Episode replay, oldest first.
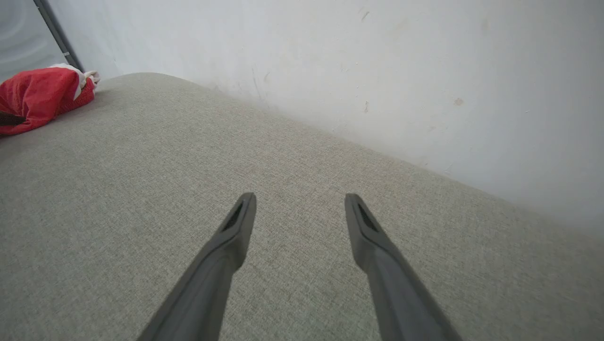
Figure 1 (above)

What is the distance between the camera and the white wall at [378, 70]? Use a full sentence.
Relative to the camera, the white wall at [378, 70] sits at a depth of 34.6 centimetres.
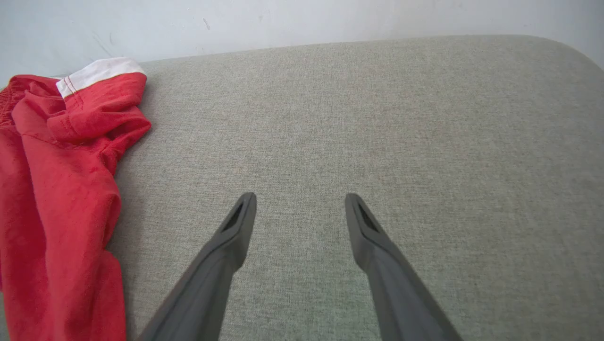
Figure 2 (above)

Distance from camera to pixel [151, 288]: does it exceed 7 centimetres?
Yes.
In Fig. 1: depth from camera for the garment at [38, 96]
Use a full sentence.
The z-distance from the camera to the garment at [38, 96] is 30.0 centimetres.
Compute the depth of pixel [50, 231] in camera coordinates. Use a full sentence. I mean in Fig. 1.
From the lens, pixel [50, 231] is about 17.7 centimetres away.
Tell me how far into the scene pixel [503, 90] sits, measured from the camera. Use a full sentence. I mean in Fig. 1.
The camera is separated from pixel [503, 90] by 26.7 centimetres.
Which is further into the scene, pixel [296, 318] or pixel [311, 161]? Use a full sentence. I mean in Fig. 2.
Depth comparison of pixel [296, 318] and pixel [311, 161]: the farther is pixel [311, 161].
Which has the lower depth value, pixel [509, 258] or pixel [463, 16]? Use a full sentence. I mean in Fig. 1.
For pixel [509, 258] versus pixel [463, 16], closer to the camera is pixel [509, 258].
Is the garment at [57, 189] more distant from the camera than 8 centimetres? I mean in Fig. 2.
Yes.
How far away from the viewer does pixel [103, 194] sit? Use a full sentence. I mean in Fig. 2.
Pixel [103, 194] has a depth from the camera of 16.6 centimetres.
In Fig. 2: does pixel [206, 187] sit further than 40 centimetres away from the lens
No.
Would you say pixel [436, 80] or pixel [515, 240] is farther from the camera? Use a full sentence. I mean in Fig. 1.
Depth comparison of pixel [436, 80] and pixel [515, 240]: the farther is pixel [436, 80].
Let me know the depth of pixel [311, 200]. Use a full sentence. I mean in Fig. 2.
The distance between the lens and pixel [311, 200] is 17.1 centimetres.
